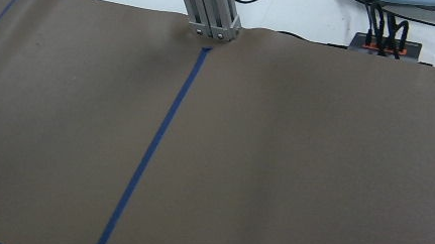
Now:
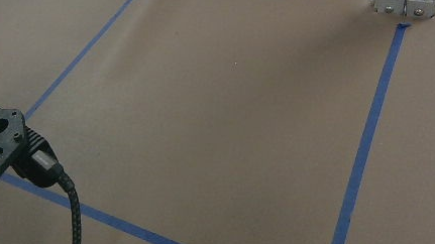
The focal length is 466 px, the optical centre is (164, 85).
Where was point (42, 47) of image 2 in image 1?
out of view
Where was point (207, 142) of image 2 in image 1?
[34, 154]
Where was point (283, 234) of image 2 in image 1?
[65, 235]
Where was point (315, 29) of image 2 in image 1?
[142, 47]
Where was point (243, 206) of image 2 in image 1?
[45, 211]
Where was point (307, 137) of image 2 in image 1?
[105, 152]
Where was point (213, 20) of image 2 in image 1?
[68, 33]
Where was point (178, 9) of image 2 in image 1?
[44, 19]
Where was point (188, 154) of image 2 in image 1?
[18, 164]
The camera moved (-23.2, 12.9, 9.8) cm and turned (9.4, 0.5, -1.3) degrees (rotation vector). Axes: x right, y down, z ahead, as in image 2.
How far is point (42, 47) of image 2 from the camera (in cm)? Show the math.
Match in image 1: out of view, so can't triangulate
Depth by eye ≈ 71.9 cm
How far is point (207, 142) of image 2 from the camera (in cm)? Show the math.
Match in image 1: (34, 154)
Lens distortion: small
Without the rotation = (34, 154) rotated by (-9.4, -0.5, 1.3) degrees = (22, 232)
Disparity in x = 22 - 207 = -185 px
Pixels from centre = 22 - 164 = -142 px
Depth = (focal length · move right - pixels from centre · move ahead) / disparity = (466 · (-23.2) - (-142) · 9.8) / (-185) = (-10811.2 - (-1391.6)) / (-185) = -9419.6 / (-185) = 50.9 cm
